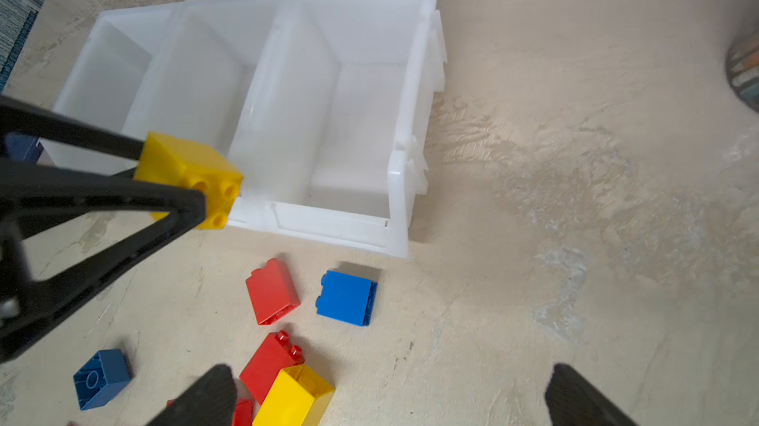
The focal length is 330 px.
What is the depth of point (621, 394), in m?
0.197
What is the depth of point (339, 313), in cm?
24.5
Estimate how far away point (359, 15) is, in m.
0.263
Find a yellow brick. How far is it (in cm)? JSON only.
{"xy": [180, 163], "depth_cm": 15.4}
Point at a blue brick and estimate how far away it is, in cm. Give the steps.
Pixel: (102, 376)
Endpoints: (94, 355), (107, 401)
Size in the image = sqrt((107 - 94)^2 + (401 - 355)^2) = 48 px
Real size ≈ 4.0 cm
Depth = focal length * real size / size in the image = 330 * 4.0 / 48 = 27.5 cm
